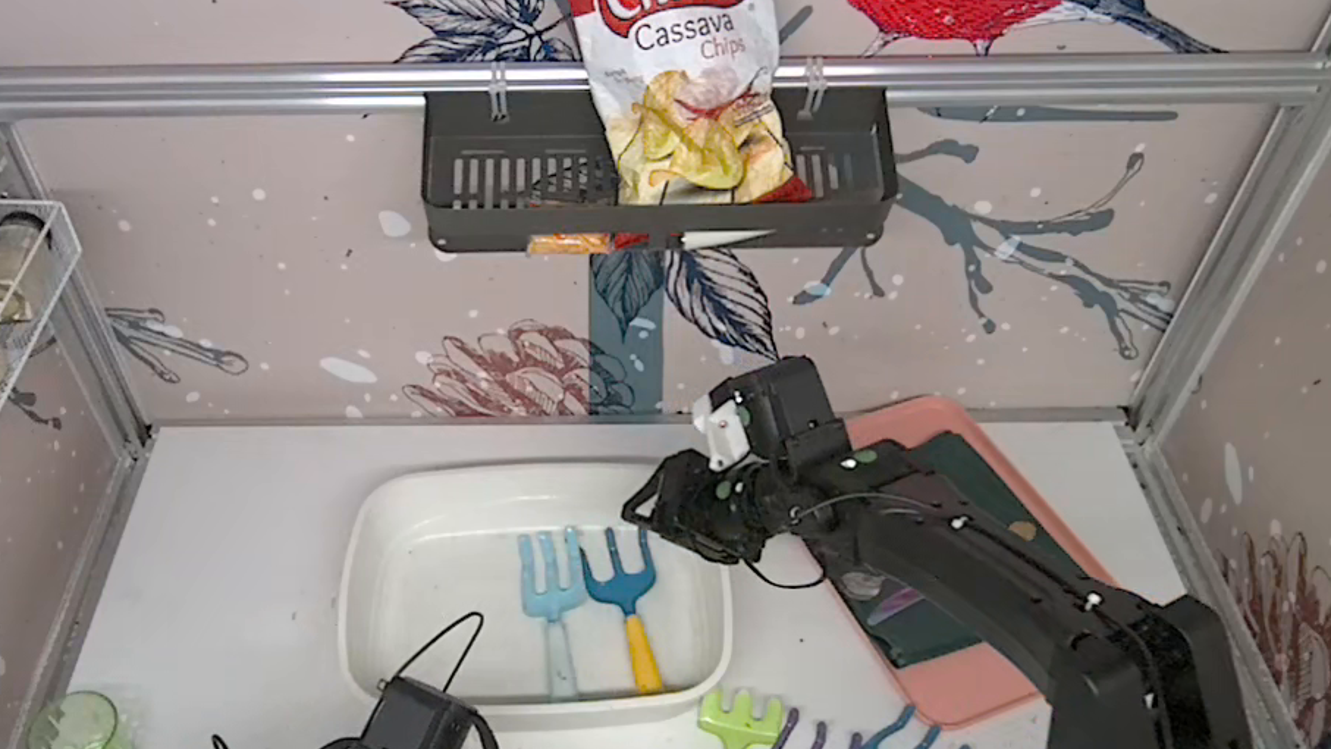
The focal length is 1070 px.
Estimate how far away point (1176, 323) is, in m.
1.18
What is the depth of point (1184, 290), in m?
1.15
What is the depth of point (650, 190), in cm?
88.9
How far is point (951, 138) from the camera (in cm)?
104.6
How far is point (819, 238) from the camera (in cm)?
94.4
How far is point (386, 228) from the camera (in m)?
1.10
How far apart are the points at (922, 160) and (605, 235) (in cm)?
36.1
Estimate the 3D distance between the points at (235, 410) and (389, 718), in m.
0.68
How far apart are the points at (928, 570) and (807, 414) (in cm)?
15.7
